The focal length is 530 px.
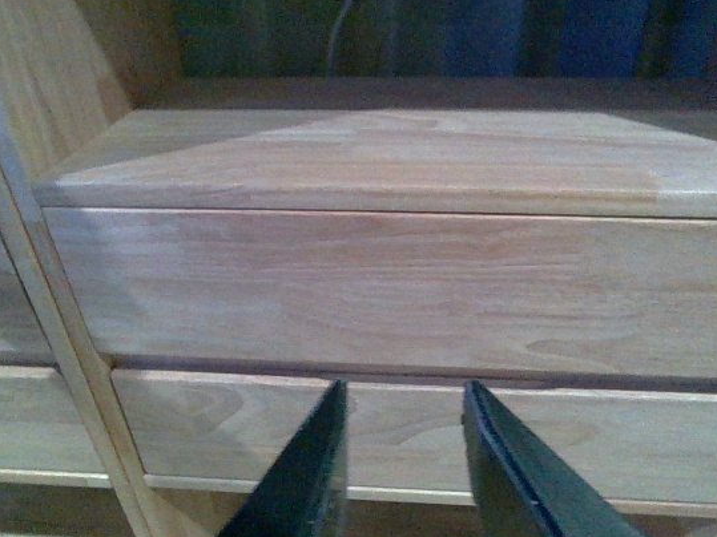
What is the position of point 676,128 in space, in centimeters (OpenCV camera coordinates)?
(25.1, -11.1, 41.5)

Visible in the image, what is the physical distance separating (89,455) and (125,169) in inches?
11.85

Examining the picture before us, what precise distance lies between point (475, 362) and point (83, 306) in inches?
11.80

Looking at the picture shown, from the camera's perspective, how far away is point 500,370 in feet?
1.32

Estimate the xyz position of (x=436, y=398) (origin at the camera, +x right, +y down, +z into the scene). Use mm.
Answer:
(63, 104, 424)

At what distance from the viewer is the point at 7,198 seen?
352mm

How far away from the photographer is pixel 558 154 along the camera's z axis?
36.7 cm

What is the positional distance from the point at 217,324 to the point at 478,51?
0.47 m

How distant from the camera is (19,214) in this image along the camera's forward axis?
35.8 centimetres

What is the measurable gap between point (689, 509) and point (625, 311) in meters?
0.26

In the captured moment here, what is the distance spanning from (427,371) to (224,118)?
0.27m

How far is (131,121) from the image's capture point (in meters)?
0.45

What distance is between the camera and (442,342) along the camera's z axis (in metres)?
0.39

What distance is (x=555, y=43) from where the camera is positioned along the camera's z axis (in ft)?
2.10

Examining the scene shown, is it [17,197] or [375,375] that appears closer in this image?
[17,197]

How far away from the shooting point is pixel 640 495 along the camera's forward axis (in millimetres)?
471

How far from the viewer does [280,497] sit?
0.223 ft

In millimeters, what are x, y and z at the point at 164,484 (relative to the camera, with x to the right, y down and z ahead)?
(-193, 215, 519)

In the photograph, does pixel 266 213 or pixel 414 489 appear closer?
pixel 266 213

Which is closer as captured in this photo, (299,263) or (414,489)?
(299,263)

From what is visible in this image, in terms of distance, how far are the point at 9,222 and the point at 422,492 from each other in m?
0.41
